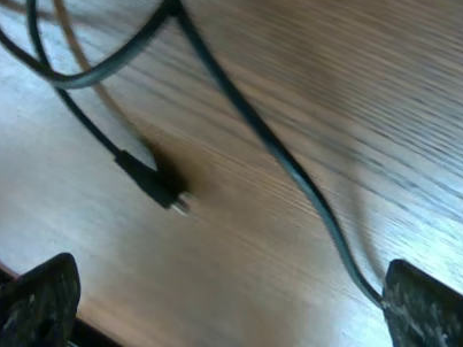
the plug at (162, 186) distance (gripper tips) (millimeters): 135
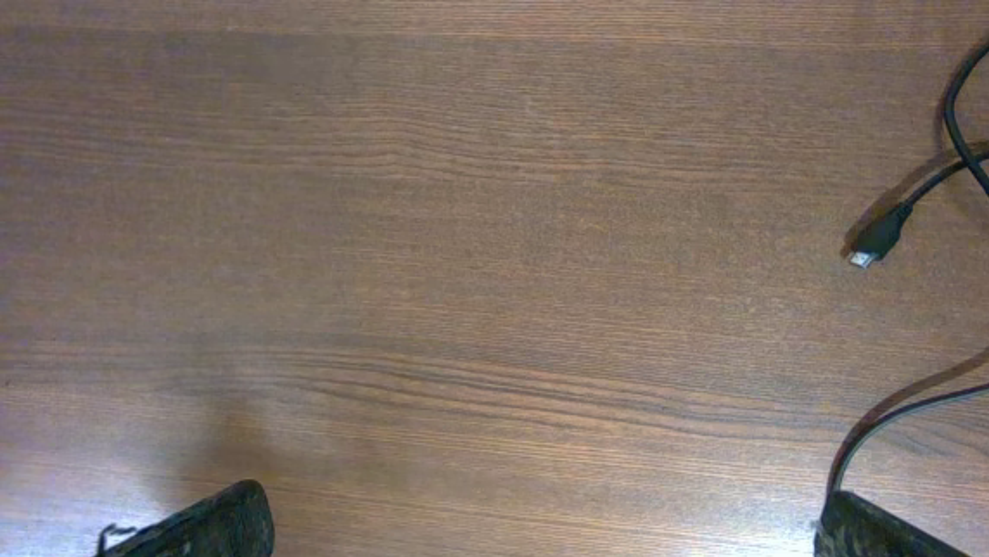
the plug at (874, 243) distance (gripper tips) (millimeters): 368
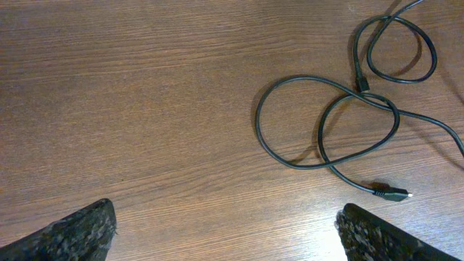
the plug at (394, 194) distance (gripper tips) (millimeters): 320
